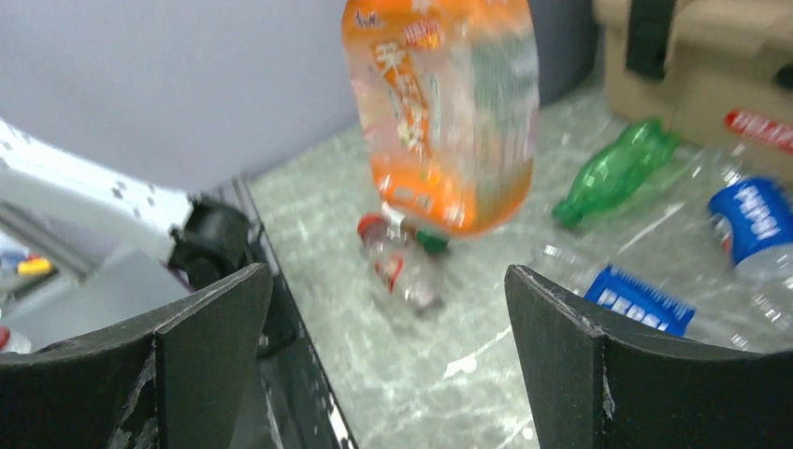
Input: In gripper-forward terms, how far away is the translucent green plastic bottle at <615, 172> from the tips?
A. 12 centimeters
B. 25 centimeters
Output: B. 25 centimeters
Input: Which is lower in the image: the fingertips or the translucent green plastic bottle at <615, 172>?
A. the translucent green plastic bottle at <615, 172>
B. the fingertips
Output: B. the fingertips
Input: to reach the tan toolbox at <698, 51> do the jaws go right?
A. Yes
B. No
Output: A. Yes
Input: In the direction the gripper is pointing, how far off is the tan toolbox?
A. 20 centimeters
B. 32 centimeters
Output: B. 32 centimeters
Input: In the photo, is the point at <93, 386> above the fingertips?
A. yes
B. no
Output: B. no
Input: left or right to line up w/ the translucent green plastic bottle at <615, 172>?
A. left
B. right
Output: B. right
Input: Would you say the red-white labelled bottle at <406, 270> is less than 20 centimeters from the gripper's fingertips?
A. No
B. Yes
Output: A. No
